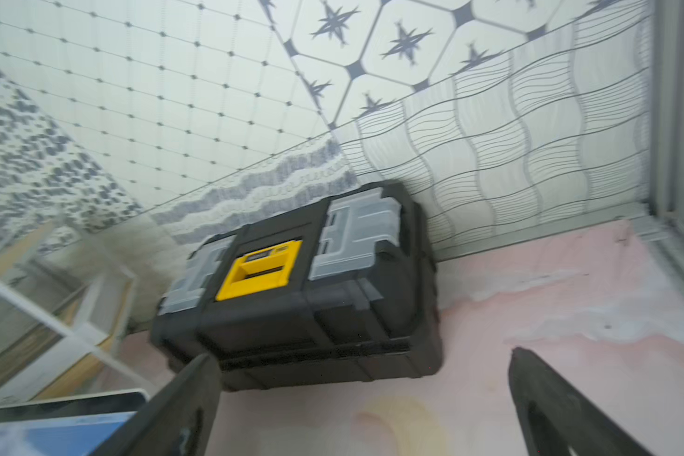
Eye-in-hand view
1. Should the hand be moved left or right to match up with the black-and-yellow toolbox at (304, 296)? Answer in a sentence.
For the black-and-yellow toolbox at (304, 296), it's left.
2. Depth reading at the black-and-yellow toolbox at (304, 296)? Tell me briefly.
Roughly 35.1 cm.
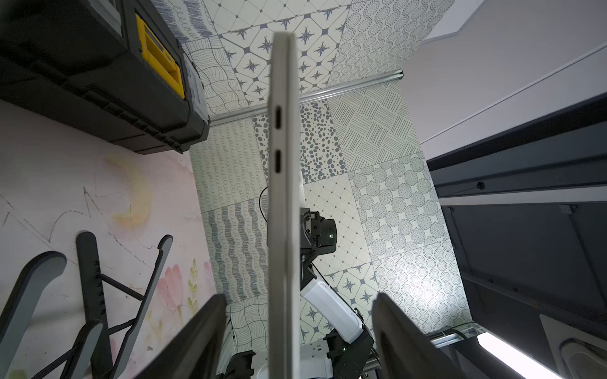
3. Should the hand be moved left or right to match up with the black-and-yellow toolbox at (98, 67)? Answer in a sentence.
For the black-and-yellow toolbox at (98, 67), it's left.
4. Depth reading at the black-and-yellow toolbox at (98, 67)? Tell me briefly.
Roughly 25.8 cm.
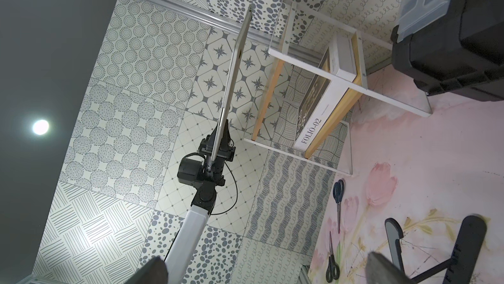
5. Should the hand be moved left or right to match up with the black-and-yellow toolbox at (484, 33)? Answer in a sentence.
For the black-and-yellow toolbox at (484, 33), it's right.
6. Depth reading at the black-and-yellow toolbox at (484, 33)? Tell me briefly.
Roughly 21.3 cm.
